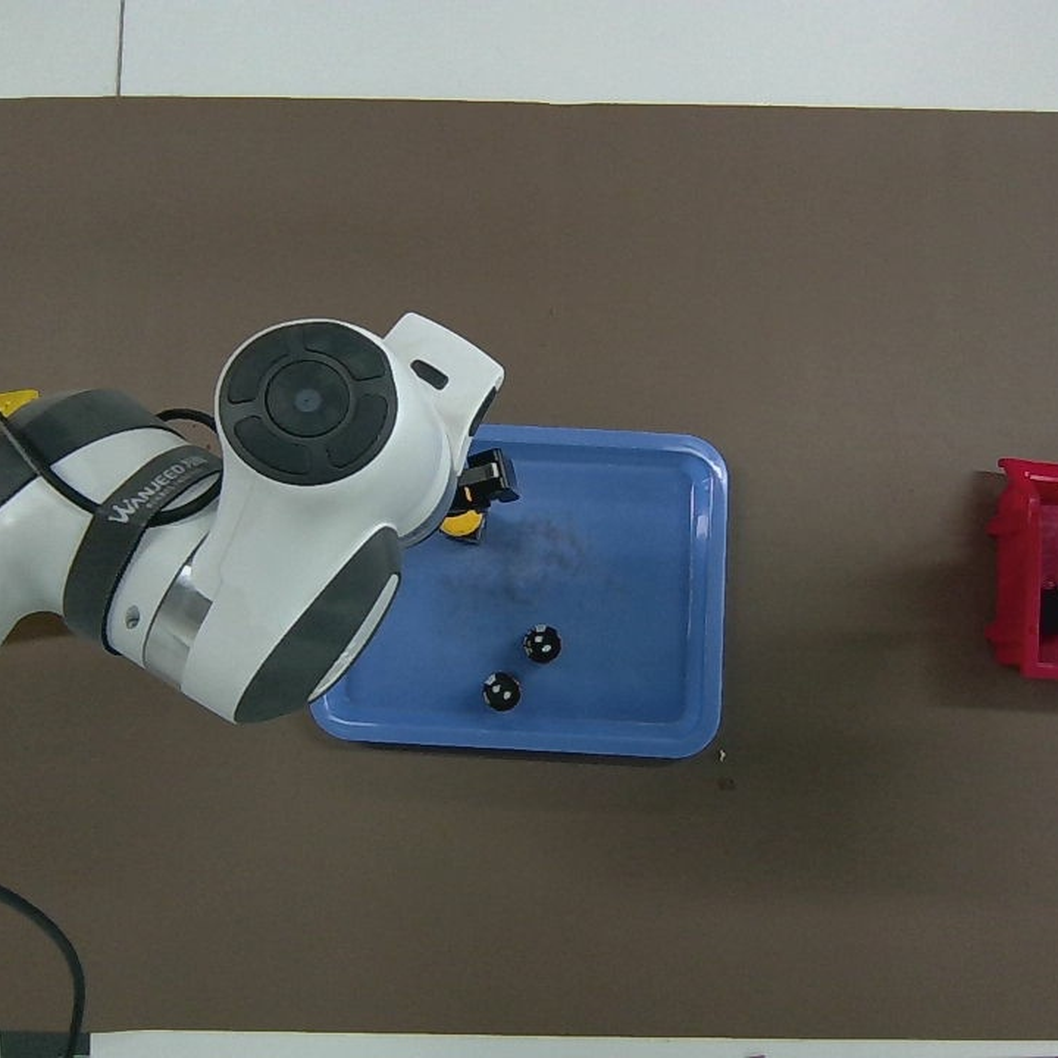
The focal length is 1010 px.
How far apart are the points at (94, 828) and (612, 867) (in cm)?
42.3
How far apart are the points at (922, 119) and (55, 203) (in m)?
0.770
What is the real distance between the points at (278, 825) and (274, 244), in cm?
49.9
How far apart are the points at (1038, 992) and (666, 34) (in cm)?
87.8
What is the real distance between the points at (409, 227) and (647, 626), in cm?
40.6
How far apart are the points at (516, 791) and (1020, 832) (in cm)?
41.4
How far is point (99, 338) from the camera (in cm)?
87.6
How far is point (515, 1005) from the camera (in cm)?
81.4
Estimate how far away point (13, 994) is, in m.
0.811
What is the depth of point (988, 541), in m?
0.845
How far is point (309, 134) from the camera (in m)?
0.889
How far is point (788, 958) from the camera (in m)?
0.815
